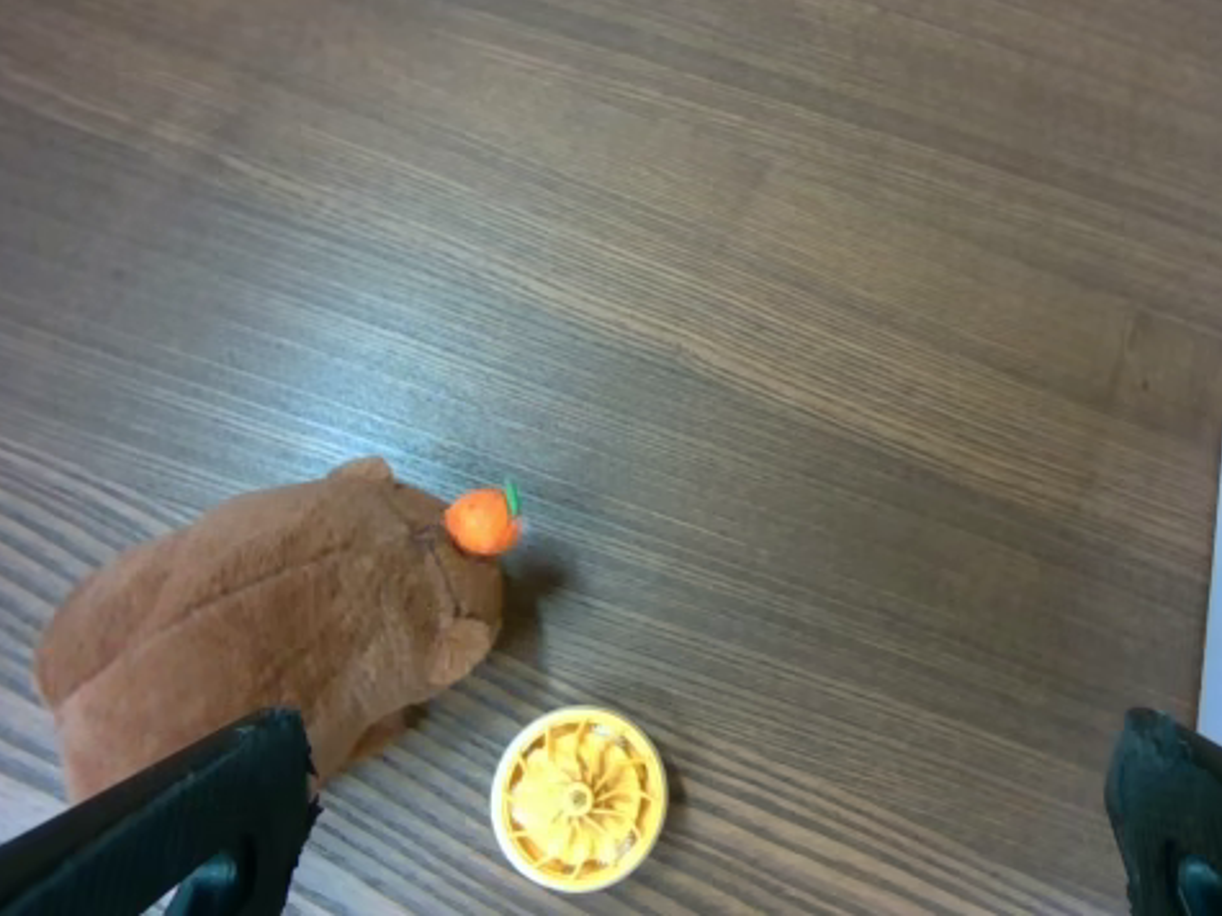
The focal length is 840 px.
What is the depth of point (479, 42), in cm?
35.5
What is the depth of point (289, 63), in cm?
34.4
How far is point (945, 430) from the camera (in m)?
0.32
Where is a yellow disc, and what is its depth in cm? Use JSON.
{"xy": [577, 796], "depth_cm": 24.3}
